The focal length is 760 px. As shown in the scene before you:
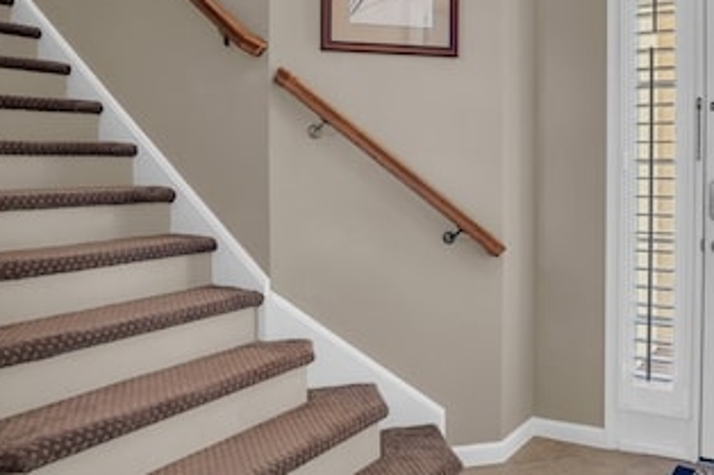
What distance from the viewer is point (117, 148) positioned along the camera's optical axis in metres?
3.08

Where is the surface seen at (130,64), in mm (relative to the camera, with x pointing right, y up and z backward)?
(-878, 694, -3152)

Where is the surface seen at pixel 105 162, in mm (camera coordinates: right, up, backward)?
(-939, 299, -3094)

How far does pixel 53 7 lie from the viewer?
3.40m

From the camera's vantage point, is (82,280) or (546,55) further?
(546,55)

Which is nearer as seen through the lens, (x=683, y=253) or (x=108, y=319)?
(x=108, y=319)

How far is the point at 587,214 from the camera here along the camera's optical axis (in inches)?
118

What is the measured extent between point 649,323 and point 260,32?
6.05ft

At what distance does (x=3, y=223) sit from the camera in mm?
2576

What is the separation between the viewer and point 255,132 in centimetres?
280

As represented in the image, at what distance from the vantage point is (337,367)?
287cm

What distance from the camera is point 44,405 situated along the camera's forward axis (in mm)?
2150

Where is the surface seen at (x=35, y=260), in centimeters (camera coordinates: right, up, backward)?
(-90, -5, -237)

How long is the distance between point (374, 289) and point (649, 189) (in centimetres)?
113

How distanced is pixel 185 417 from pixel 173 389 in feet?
0.27

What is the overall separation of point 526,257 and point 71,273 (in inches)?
65.5

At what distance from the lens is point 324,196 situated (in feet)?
9.28

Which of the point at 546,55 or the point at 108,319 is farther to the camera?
the point at 546,55

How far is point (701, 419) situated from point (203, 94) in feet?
7.37

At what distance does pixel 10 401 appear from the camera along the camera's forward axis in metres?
2.09

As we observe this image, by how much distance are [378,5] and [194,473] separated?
5.42 feet
